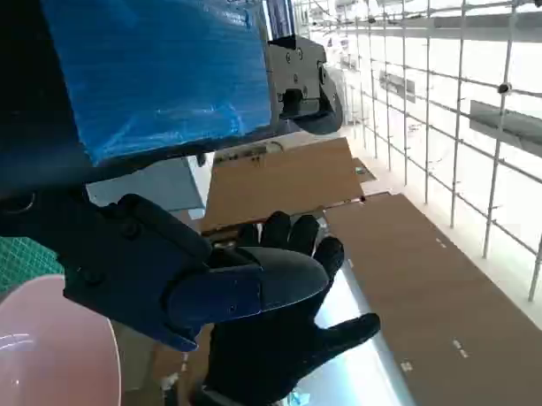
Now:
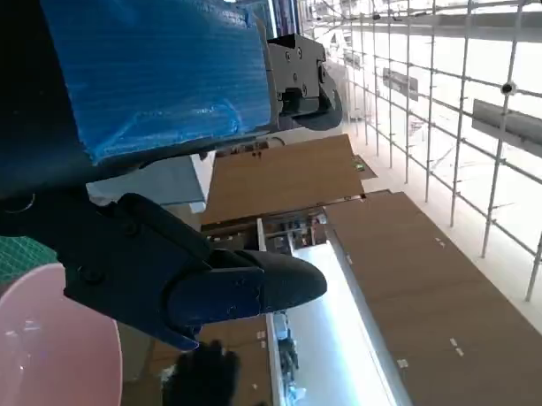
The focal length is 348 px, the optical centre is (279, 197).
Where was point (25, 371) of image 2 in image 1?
[21, 384]
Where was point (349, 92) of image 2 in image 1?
[347, 96]
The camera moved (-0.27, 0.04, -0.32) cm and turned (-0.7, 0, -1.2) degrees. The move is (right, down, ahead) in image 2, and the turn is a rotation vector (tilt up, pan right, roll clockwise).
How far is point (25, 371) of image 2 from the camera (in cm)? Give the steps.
In image 1: (21, 384)
Lens distortion: small
Corrected for the turn = (21, 384) rotated by (0.7, 0, 1.2) degrees = (19, 373)
Shift in x = 19 - 25 = -6 px, too small to triangulate
Depth by eye ≈ 28.3 cm
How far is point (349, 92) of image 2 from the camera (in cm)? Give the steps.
In image 1: (347, 96)
Lens distortion: small
Corrected for the turn = (347, 96) rotated by (0.7, 0, 1.2) degrees = (349, 93)
Shift in y = 93 - 92 = 1 px, too small to triangulate
Depth by eye ≈ 542.8 cm
